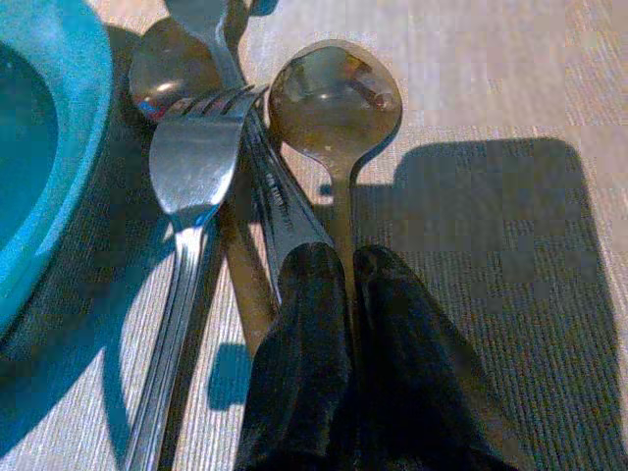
At what distance from the camera does the surface at x=148, y=42 appear?
=> Looks like 13.5cm.
At what distance from the camera does the spoon located at x=334, y=99 appear?
=> Looks like 12.1cm.
At what distance from the camera does the surface at x=263, y=16 appear?
=> Looks like 15.3cm.
At what distance from the camera does the surface at x=162, y=27 appear?
=> Looks like 13.9cm.
At what distance from the camera does the surface at x=401, y=360 appear?
=> Looks like 6.4cm.
At what distance from the camera does the surface at x=293, y=107 appear?
=> Looks like 12.3cm.
